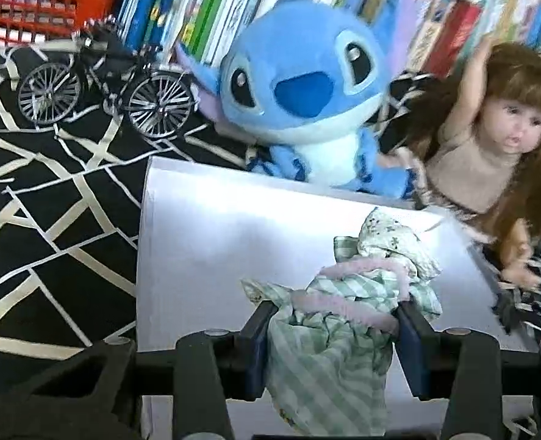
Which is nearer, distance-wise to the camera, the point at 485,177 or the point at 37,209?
the point at 37,209

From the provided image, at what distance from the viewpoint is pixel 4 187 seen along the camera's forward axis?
1.026 feet

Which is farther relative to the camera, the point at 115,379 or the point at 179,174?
the point at 179,174

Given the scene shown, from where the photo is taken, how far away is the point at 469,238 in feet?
1.376

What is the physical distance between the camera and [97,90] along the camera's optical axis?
408mm

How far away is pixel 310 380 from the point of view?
0.407ft

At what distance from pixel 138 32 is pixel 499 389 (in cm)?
44.6

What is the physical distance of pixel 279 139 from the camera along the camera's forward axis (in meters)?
0.397

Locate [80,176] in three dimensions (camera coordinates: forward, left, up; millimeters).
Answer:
(357, 159, 34)

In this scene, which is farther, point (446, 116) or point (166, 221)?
point (446, 116)

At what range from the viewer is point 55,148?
0.370 meters

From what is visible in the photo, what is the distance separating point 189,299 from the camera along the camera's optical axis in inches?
11.70

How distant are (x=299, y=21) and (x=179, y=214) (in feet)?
0.595

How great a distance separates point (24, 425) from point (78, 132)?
38.7 centimetres

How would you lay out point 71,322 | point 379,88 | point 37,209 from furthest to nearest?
point 379,88 → point 37,209 → point 71,322

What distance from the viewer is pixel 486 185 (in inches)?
17.48

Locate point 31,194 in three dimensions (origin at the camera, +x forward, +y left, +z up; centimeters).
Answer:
(31.9, 18.7, 1.8)

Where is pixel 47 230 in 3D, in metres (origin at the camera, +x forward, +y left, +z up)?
(0.299, 0.161, -0.009)

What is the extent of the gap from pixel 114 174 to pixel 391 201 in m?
0.255

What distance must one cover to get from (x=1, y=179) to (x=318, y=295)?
0.298m

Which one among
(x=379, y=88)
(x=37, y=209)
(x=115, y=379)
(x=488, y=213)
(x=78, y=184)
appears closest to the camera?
(x=115, y=379)

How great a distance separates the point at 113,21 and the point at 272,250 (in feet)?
0.852

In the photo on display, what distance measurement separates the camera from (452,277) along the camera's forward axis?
1.314 ft
